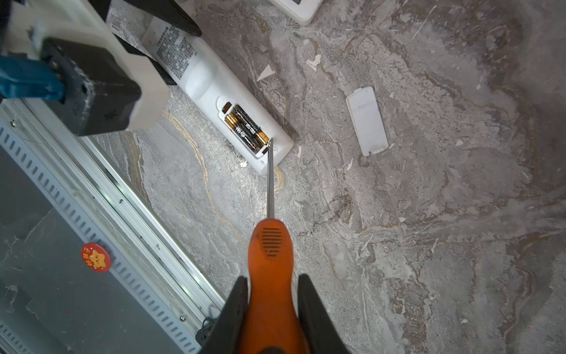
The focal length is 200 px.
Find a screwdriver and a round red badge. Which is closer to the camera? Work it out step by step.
Screwdriver: pixel (272, 331), depth ≈ 6.5 cm
Round red badge: pixel (95, 255), depth ≈ 29.6 cm
Comparison: 6.5 < 29.6
Closer: screwdriver
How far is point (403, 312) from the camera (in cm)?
24.1
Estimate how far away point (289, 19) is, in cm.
18.7
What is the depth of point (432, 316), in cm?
23.5
